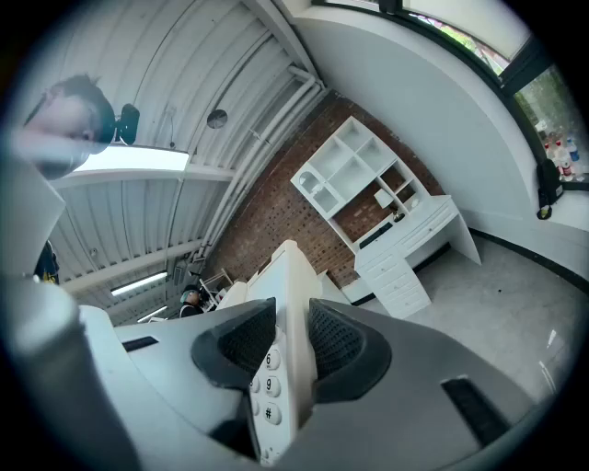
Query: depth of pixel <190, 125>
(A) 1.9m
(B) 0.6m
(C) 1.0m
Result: (C)
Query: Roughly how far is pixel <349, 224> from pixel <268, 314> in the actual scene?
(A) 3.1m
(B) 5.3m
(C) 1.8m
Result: (C)
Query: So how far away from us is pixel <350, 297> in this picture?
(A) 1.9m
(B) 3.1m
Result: (A)
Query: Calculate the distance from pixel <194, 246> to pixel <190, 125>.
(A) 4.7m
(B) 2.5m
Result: (B)
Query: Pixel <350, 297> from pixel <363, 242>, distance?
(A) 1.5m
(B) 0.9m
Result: (B)
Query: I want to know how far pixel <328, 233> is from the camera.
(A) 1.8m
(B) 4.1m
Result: (A)
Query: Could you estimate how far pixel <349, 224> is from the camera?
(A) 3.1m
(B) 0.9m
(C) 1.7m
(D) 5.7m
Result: (C)
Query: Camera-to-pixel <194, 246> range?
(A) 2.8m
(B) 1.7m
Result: (A)
